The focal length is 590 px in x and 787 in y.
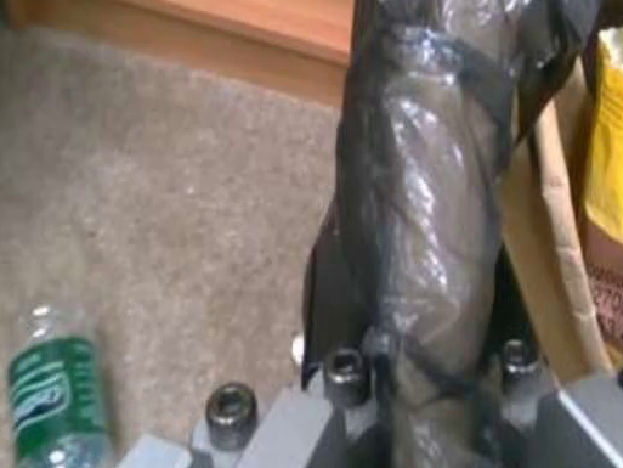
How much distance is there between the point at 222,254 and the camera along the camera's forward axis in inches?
22.42

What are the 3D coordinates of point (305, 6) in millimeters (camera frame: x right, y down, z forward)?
(-7, -184, 639)

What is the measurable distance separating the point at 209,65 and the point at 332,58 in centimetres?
13.9

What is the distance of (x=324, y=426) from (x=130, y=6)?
24.01 inches

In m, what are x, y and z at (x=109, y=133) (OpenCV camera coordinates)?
(-0.203, -0.077, 0.612)

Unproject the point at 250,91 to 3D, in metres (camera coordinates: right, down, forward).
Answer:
(-0.067, -0.119, 0.665)

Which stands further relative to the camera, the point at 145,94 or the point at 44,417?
the point at 145,94

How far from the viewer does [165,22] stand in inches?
25.24

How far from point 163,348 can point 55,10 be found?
318mm

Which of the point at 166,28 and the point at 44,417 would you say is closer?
the point at 44,417

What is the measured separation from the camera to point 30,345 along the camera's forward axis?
441 millimetres

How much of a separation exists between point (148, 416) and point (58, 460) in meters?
0.083

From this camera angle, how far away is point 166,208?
0.584 metres

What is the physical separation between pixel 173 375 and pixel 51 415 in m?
0.108

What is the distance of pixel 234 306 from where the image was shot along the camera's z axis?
54.8cm

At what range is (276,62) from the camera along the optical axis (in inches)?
25.61

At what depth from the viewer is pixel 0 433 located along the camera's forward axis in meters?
0.472

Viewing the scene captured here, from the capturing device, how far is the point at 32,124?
602 mm

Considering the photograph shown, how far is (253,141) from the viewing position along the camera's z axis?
63.5 cm

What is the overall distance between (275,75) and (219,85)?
62 millimetres
